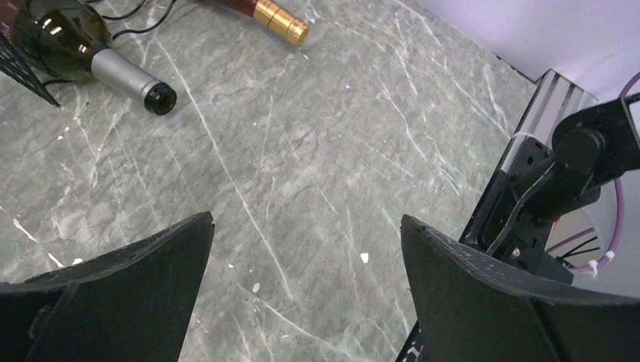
Q: After the wrist spins the camera 360 degrees about its viewing axis, where does the black cap located at (161, 98) appear, right or left?
A: left
Q: With zero at the image's left edge, would a horizontal ruler reading at the black cap located at (161, 98) exceed one at the bottle located at (54, 29)?
A: yes
